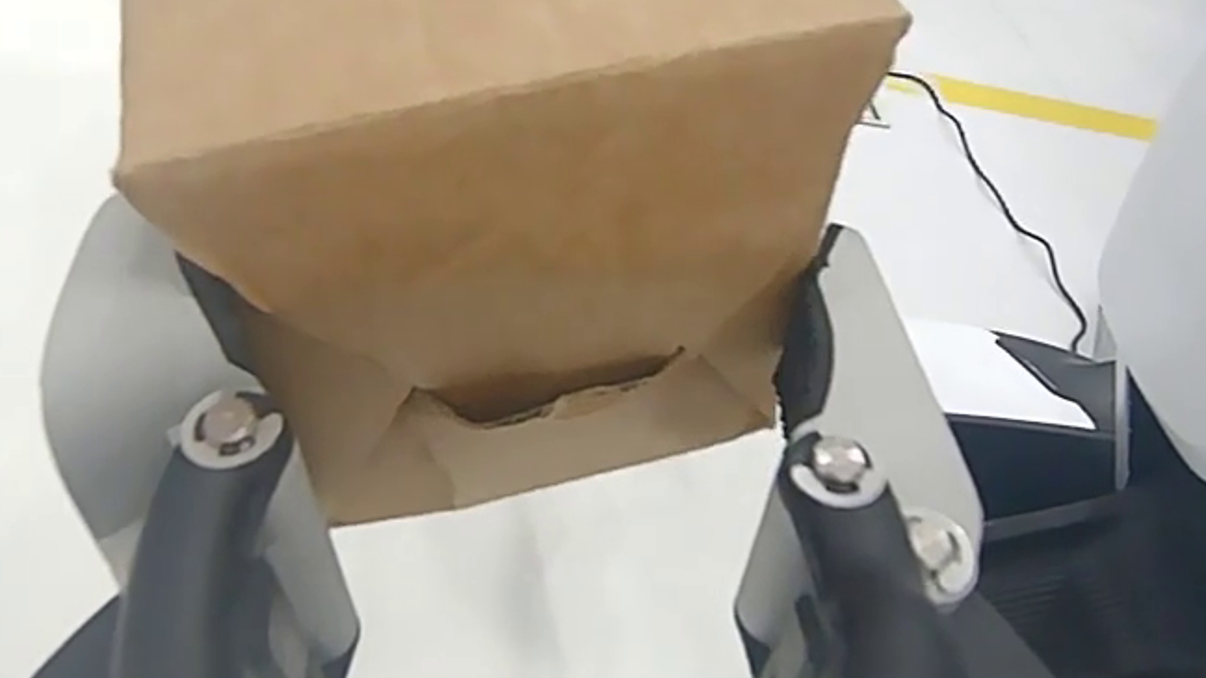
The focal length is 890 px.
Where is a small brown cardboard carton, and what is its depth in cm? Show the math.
Location: (498, 75)
Opposite edges: (120, 163), (869, 95)
Size in pixels = sqrt((869 - 120)^2 + (163 - 95)^2) = 752 px
Actual size: about 7.2 cm
Distance = focal length * actual size / size in pixels = 890 * 7.2 / 752 = 8.5 cm
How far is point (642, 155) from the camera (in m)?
0.089
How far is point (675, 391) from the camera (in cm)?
12.3
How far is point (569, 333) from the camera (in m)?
0.107
